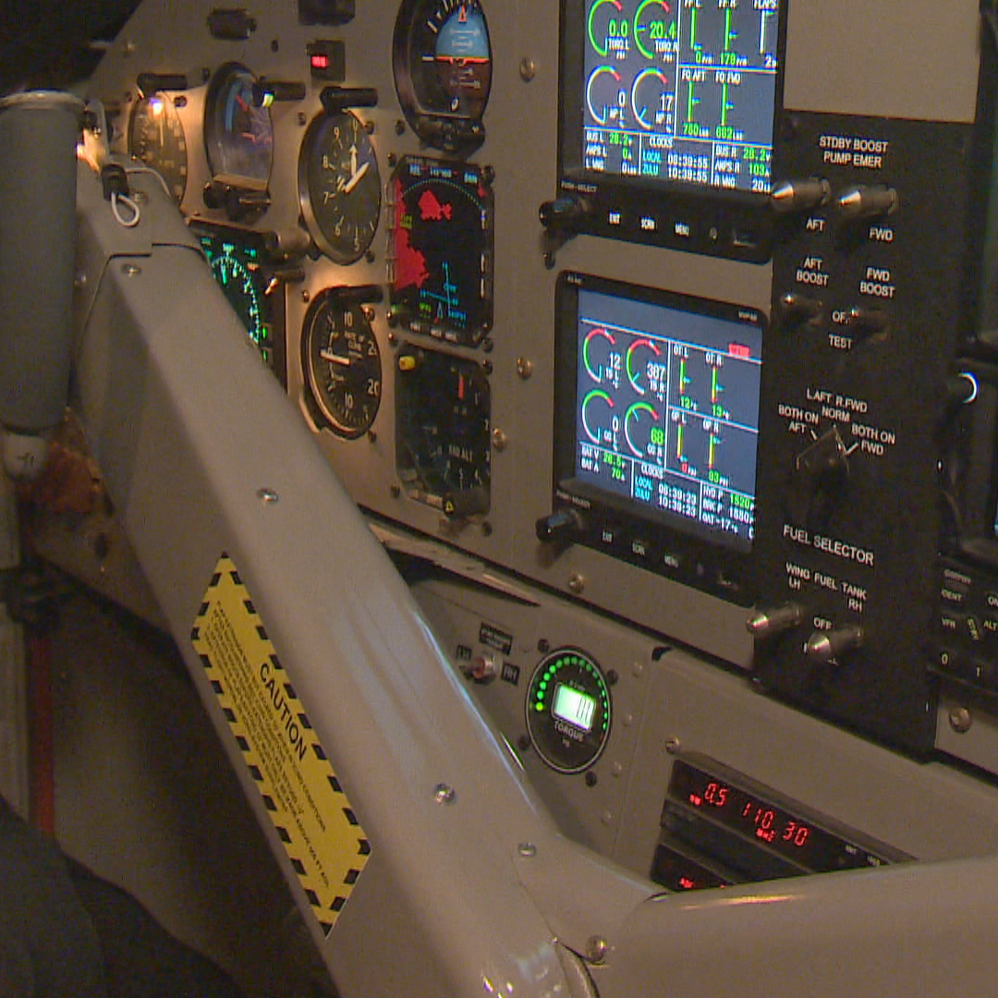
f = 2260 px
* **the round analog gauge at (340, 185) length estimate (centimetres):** 8
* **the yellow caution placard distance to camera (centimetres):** 86
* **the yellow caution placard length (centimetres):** 13
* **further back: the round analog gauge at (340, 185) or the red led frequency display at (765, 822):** round analog gauge
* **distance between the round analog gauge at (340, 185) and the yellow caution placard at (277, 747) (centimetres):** 47
